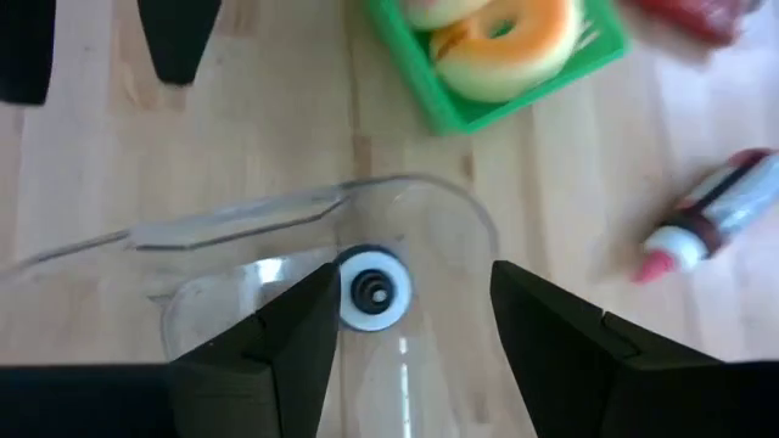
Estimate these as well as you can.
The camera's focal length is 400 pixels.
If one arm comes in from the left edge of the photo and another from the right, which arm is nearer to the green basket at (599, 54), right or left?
right
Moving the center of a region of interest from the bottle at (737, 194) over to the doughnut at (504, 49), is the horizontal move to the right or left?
left
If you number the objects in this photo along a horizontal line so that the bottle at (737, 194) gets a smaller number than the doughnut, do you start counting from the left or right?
right
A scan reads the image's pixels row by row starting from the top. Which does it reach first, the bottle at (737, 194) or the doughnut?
the doughnut
